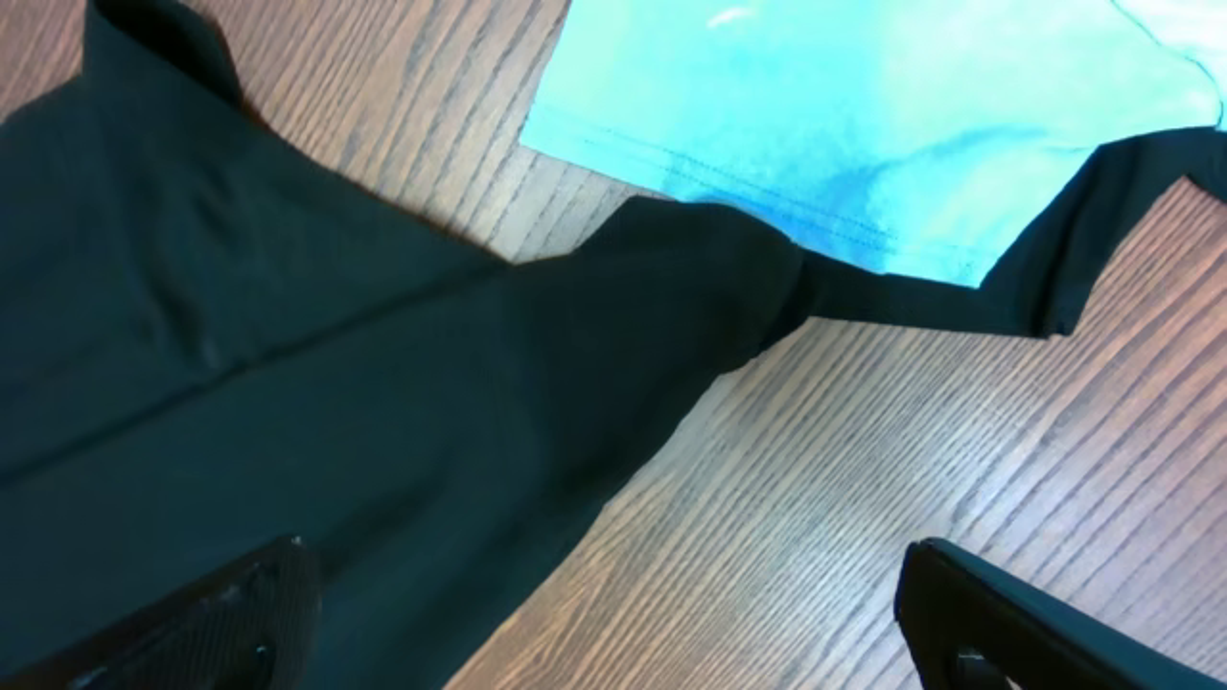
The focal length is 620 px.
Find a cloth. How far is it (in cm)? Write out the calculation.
Pixel: (892, 123)
Endpoints: (522, 143), (1105, 143)
Size in the image = 1105 - 522 = 583 px
True size ≈ 20.6 cm
Distance = focal length · true size / size in the image = 620 · 20.6 / 583 = 21.9 cm
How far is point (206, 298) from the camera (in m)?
0.262
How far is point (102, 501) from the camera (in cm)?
28.7
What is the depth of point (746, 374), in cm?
24.8
